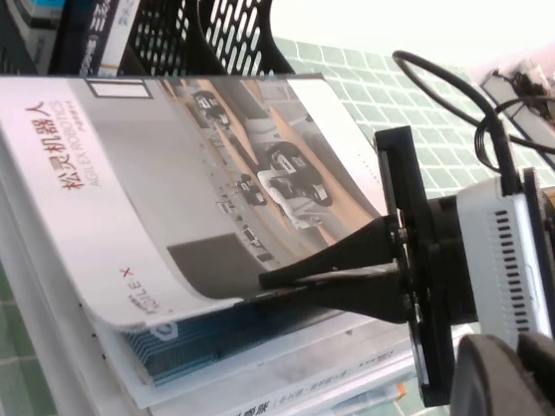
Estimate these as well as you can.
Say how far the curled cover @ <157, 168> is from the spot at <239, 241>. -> Around 69 millimeters
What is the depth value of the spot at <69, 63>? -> Around 407 millimeters
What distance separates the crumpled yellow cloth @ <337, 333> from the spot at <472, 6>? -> Not visible
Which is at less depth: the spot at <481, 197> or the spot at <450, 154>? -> The spot at <481, 197>
